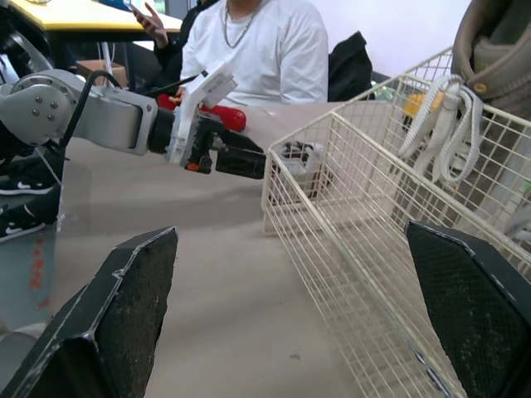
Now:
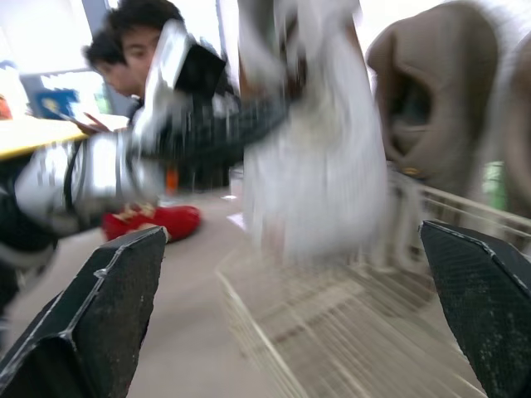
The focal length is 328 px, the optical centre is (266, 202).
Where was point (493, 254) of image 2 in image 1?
on the gripper
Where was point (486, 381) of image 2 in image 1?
on the gripper
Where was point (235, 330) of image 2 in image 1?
[271, 217]
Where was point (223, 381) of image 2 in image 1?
[256, 249]
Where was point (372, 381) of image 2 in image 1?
[385, 279]
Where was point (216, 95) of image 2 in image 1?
out of view
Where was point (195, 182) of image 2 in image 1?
moved
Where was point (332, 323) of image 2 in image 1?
[358, 232]
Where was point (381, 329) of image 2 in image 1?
[401, 245]
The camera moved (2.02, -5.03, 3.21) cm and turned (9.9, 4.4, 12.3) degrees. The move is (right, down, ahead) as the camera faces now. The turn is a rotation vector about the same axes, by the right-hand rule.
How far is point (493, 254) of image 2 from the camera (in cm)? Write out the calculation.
Same point in image 1: it moves with the camera, so can't triangulate
Estimated depth ~ 7.0 cm
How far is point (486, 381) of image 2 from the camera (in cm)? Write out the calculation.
Same point in image 1: it moves with the camera, so can't triangulate
Estimated depth ~ 7.1 cm
